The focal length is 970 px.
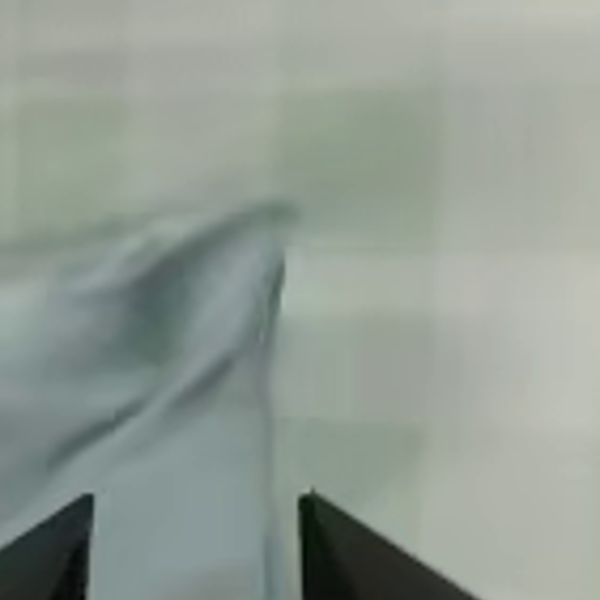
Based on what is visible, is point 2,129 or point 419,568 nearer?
point 419,568

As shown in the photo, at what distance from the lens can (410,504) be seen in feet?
0.77

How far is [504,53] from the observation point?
0.23 m

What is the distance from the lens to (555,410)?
0.23 meters

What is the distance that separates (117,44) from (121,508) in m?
0.12

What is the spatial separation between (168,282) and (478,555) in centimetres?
10.0

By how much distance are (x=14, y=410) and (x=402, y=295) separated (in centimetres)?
10.6

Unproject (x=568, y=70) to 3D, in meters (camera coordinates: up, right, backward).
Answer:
(0.051, 0.060, -0.230)

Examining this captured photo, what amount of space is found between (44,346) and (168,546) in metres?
0.06

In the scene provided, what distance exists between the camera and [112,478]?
0.25 meters

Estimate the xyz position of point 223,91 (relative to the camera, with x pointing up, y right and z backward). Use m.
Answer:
(0.052, -0.019, -0.244)

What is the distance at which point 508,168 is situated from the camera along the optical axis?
23.2cm

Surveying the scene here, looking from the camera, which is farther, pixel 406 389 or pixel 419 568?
pixel 406 389

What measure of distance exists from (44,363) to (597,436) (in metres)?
0.14

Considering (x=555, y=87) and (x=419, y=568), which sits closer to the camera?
(x=419, y=568)

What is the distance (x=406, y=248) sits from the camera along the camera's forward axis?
0.24 m

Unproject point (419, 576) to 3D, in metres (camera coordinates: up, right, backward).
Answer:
(-0.044, 0.019, -0.155)

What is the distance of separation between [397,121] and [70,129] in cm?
8.4

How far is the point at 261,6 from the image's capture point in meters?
0.24

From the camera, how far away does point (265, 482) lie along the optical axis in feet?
0.79

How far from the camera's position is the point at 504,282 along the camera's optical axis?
232 mm
